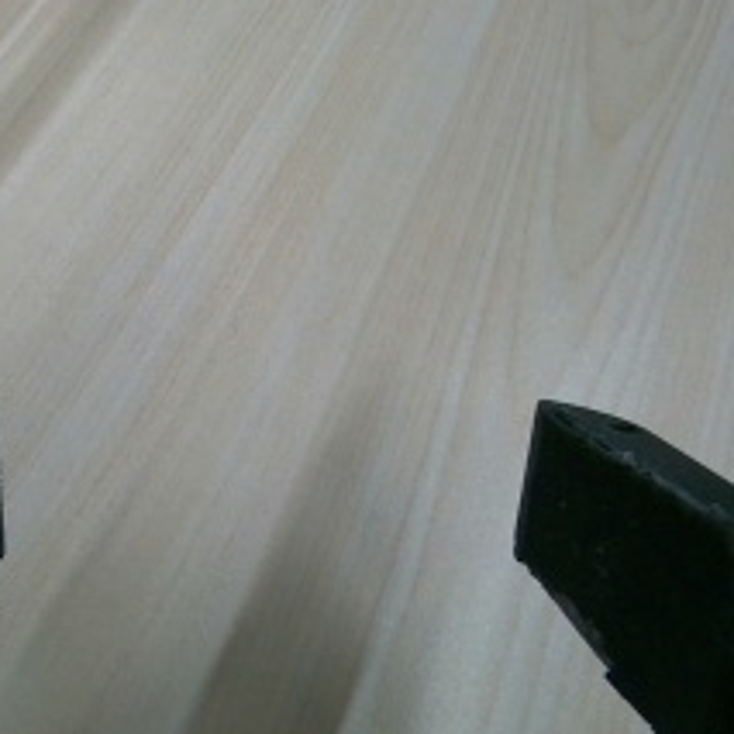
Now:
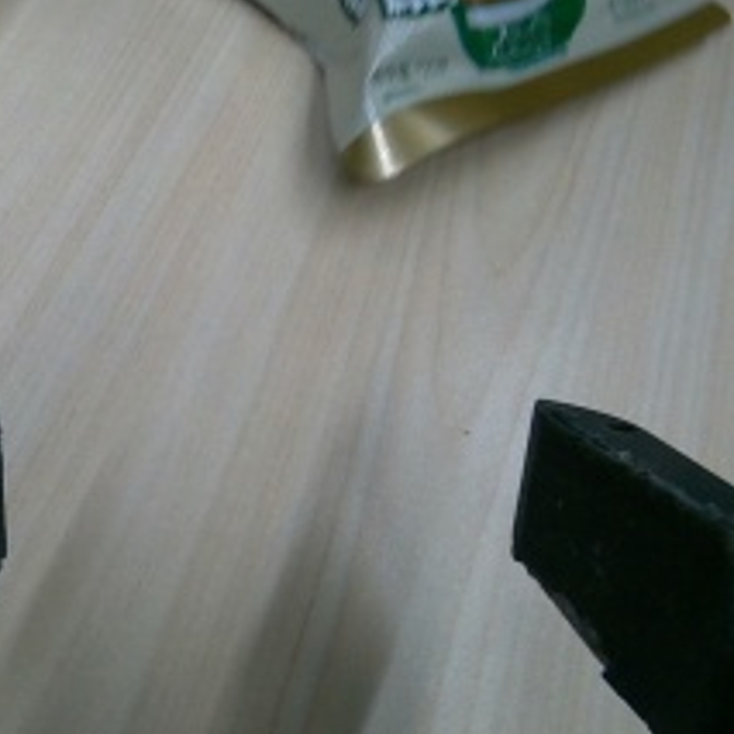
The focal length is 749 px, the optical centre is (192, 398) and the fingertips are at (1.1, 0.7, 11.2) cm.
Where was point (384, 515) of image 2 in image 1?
[456, 496]
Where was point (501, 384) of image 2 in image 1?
[573, 379]
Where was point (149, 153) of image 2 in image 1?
[250, 146]
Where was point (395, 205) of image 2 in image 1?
[476, 207]
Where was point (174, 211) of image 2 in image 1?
[270, 202]
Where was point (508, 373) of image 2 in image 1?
[579, 370]
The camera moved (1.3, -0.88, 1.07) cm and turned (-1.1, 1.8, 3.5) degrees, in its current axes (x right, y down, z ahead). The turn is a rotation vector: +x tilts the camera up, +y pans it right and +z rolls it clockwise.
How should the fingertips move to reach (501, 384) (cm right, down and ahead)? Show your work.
In image 1: (573, 379)
Lens distortion: small
Corrected for the turn = (573, 379) rotated by (1.1, -1.8, -3.5) degrees = (542, 343)
Disparity in x = 542 - 501 = 41 px
Pixels from centre = 542 - 192 = 350 px
Depth = (focal length × move right - pixels from centre × move ahead) / disparity = (749 × 1.3 - 350 × 1.07) / 41 = (973.7 - 374.5) / 41 = 599.2 / 41 = 14.6 cm
Right of the camera = (x - centre x) × depth / focal length = (501 - 192) × 14.6 / 749 = 6.0 cm
Down from the camera = (y - centre y) × depth / focal length = (384 - 398) × 14.6 / 749 = -0.3 cm
Offset = (right, down, depth) - fingertips = (6.0, -0.3, 14.6) - (1.1, 0.7, 11.2) = (4.9, -1.0, 3.4) cm
Would the fingertips close on that exact spot? no
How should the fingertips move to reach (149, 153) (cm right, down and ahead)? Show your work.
In image 1: (250, 146)
Lens distortion: small
Corrected for the turn = (250, 146) rotated by (1.1, -1.8, -3.5) degrees = (211, 128)
Disparity in x = 211 - 149 = 62 px
Pixels from centre = 211 - 192 = 19 px
Depth = (focal length × move right - pixels from centre × move ahead) / disparity = (749 × 1.3 - 19 × 1.07) / 62 = (973.7 - 20.33) / 62 = 953.37 / 62 = 15.4 cm
Right of the camera = (x - centre x) × depth / focal length = (149 - 192) × 15.4 / 749 = -0.9 cm
Down from the camera = (y - centre y) × depth / focal length = (153 - 398) × 15.4 / 749 = -5.0 cm
Offset = (right, down, depth) - fingertips = (-0.9, -5.0, 15.4) - (1.1, 0.7, 11.2) = (-2.0, -5.7, 4.2) cm
Would the fingertips close on that exact spot? no
